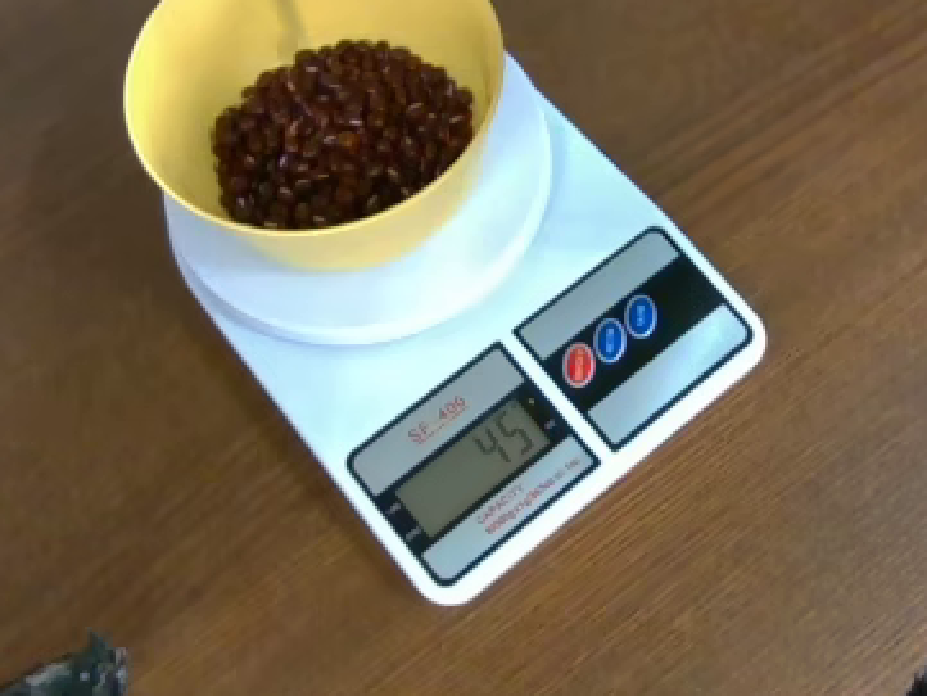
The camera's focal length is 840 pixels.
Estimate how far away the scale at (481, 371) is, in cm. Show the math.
Actual span ≈ 15.1 cm
Edges: (291, 422), (610, 162)
Span in the image = sqrt((610 - 291)^2 + (422 - 162)^2) = 412 px
Depth = focal length * actual span / span in the image = 840 * 15.1 / 412 = 30.8 cm
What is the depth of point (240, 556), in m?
0.295
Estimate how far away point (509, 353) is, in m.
0.293
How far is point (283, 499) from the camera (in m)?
0.301
